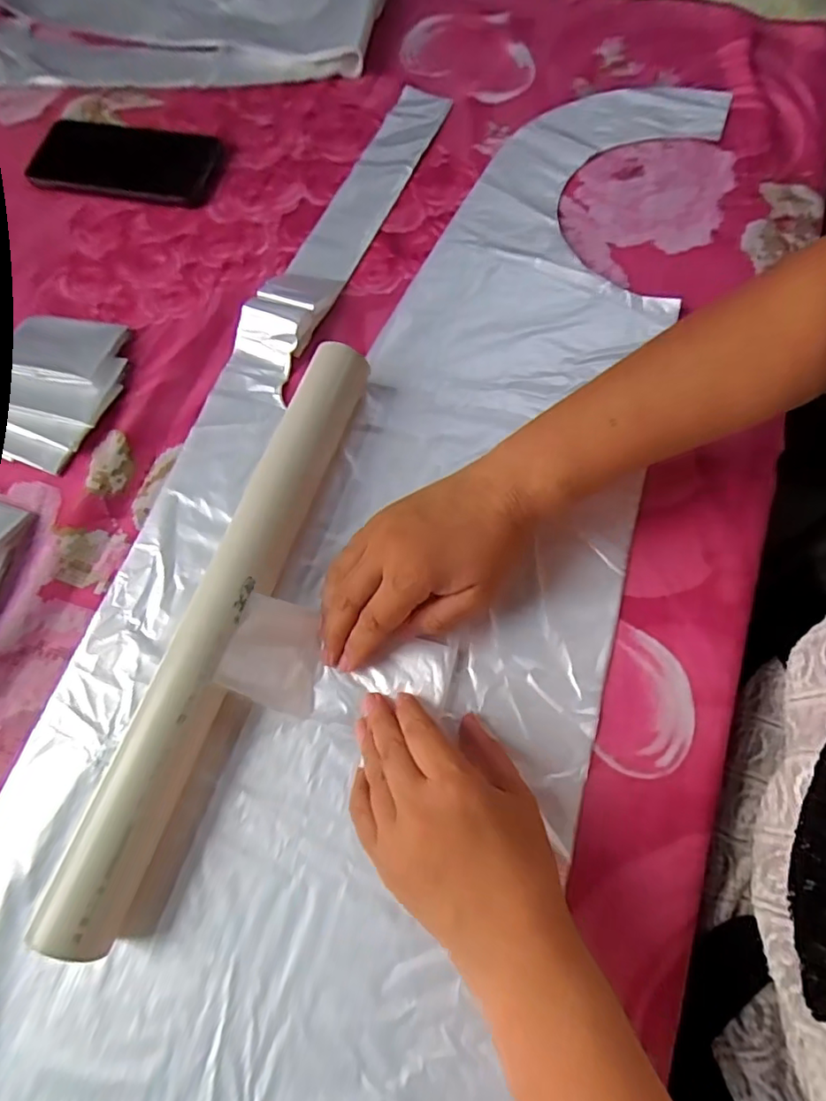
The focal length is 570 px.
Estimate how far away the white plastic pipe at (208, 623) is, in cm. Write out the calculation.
Edge pixels: (362, 361), (73, 961)
Real size parallel to the image plane ≈ 38.4 cm
Apparent size = √((362 - 73)² + (961 - 361)²) = 666 px
Depth = focal length × real size / apparent size = 570 × 38.4 / 666 = 32.9 cm
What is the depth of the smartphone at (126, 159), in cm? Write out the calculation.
Edge pixels: (35, 152), (222, 175)
Real size parallel to the image plane ≈ 16.5 cm
Apparent size = √((222 - 35)² + (175 - 152)²) = 188 px
Depth = focal length × real size / apparent size = 570 × 16.5 / 188 = 50.0 cm
